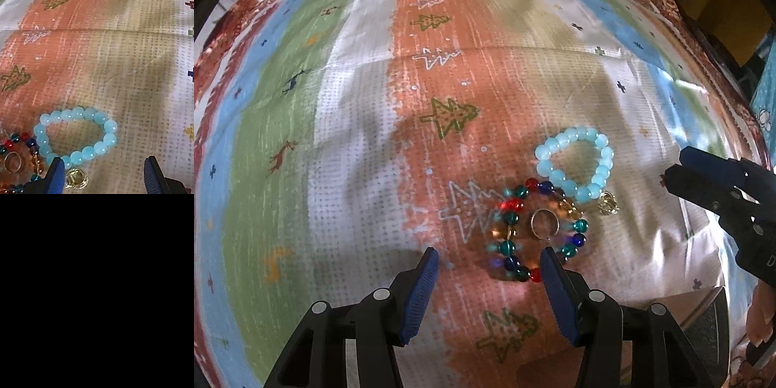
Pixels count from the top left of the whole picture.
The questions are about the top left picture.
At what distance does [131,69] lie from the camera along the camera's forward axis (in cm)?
21.3

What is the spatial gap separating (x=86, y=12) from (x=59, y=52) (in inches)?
2.81

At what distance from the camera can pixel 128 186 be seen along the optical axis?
0.161 metres

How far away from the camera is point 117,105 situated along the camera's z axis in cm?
19.8

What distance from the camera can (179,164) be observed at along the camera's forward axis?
16.1 cm

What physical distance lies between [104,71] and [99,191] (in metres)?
0.116

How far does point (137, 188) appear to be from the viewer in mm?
158

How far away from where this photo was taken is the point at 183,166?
0.160m

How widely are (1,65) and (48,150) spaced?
134 mm

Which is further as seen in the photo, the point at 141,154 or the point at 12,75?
the point at 12,75

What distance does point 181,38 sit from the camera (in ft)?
0.716

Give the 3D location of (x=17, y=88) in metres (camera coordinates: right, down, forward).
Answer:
(-0.088, -0.010, 0.230)

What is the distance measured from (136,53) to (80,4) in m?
0.121

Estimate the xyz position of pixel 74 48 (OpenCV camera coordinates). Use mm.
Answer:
(-26, -55, 242)

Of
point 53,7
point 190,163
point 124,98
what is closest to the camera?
point 190,163

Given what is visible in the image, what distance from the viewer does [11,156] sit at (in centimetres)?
19.1

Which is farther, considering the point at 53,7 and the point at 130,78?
the point at 53,7

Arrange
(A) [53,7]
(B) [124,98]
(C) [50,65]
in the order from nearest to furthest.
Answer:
(B) [124,98] < (C) [50,65] < (A) [53,7]

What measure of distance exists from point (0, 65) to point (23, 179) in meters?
0.146

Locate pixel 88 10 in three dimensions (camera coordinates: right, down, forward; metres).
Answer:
(-0.012, -0.113, 0.270)

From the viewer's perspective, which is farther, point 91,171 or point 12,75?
point 12,75

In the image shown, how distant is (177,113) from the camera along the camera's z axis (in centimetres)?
18.2
